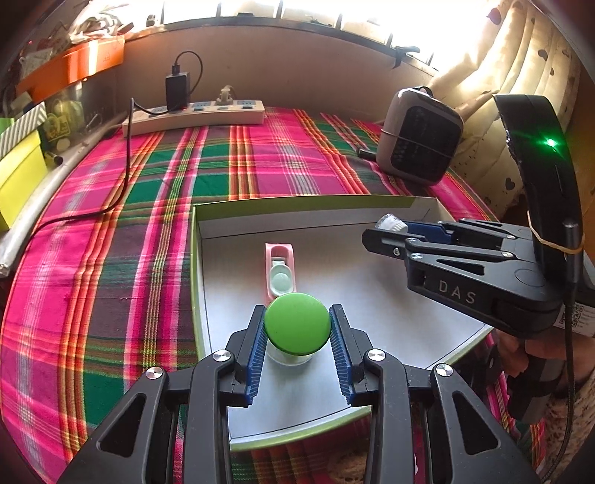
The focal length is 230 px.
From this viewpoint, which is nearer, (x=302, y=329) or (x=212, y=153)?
(x=302, y=329)

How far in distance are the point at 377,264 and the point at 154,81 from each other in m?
0.586

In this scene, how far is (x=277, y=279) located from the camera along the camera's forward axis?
0.133 meters

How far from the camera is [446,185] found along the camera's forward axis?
34.1cm

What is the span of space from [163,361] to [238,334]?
64mm

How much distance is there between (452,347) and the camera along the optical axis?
0.478 ft

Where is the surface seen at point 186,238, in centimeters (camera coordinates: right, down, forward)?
(-8.8, -1.2, 16.8)

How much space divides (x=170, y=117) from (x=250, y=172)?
206 mm

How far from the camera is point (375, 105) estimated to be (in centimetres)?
47.9

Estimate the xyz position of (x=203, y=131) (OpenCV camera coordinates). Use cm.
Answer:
(-14.4, -18.7, 29.6)

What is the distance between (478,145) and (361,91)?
0.443 metres

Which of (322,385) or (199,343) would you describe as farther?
(322,385)

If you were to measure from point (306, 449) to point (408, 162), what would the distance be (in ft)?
1.075

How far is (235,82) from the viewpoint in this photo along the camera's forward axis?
40.1 centimetres

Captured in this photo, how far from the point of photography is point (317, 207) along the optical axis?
7.03 inches

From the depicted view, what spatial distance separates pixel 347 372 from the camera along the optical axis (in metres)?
0.073

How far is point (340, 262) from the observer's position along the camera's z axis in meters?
0.178

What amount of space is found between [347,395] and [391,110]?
30.6 centimetres

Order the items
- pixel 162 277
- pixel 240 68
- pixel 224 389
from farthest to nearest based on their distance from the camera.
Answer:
pixel 240 68
pixel 162 277
pixel 224 389

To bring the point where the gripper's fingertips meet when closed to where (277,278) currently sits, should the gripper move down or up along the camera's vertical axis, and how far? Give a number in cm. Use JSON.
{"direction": "up", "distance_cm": 2.0}

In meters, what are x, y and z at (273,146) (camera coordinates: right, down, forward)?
(-0.032, -0.144, 0.286)

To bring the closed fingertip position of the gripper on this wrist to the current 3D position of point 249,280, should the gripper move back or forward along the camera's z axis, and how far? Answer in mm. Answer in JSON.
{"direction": "forward", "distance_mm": 23}

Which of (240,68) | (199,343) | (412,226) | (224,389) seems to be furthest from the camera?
(240,68)

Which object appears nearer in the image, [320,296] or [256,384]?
[256,384]

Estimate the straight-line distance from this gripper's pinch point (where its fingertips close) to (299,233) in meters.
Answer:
0.077

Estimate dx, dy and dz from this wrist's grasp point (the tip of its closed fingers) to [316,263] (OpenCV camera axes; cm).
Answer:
(1.5, -2.7, 4.3)

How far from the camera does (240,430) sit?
94 millimetres
